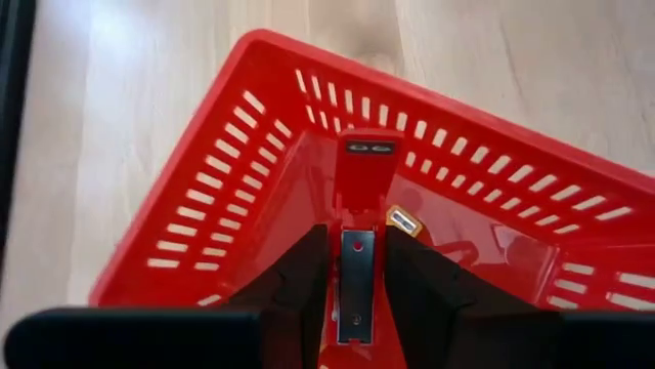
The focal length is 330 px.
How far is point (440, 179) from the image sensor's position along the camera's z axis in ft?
0.46

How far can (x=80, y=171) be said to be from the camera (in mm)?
188

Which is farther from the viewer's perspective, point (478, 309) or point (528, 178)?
point (528, 178)

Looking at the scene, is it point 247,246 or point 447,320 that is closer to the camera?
point 447,320

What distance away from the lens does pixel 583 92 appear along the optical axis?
0.15m

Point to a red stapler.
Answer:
(357, 221)

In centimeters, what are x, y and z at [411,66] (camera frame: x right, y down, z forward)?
(4.2, -5.8, 16.4)

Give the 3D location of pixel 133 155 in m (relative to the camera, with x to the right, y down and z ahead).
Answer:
(-0.107, -0.016, 0.184)

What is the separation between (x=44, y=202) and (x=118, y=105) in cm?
7.0

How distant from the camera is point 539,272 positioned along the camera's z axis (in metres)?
0.13

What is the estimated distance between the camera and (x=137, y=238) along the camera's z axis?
110mm

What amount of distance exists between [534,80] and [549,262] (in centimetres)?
8.2

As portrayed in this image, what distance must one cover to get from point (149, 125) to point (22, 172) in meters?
0.09

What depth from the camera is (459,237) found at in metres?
0.14

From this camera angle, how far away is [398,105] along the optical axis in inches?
4.28

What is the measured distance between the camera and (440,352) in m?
0.07

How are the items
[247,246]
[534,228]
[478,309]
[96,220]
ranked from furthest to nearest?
[96,220]
[247,246]
[534,228]
[478,309]
